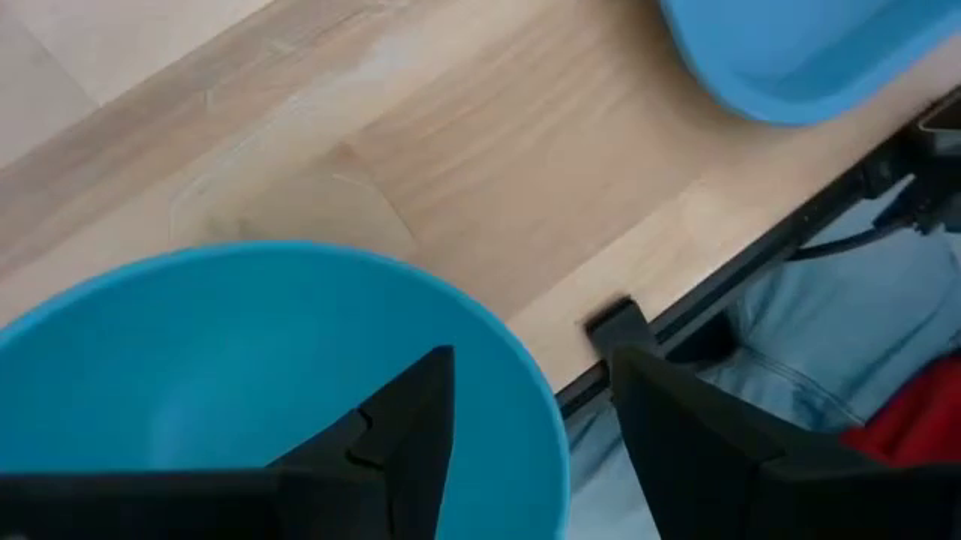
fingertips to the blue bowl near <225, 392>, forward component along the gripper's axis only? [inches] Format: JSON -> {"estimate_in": 2.1}
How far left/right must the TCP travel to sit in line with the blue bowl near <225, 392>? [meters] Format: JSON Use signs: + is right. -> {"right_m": -0.104}
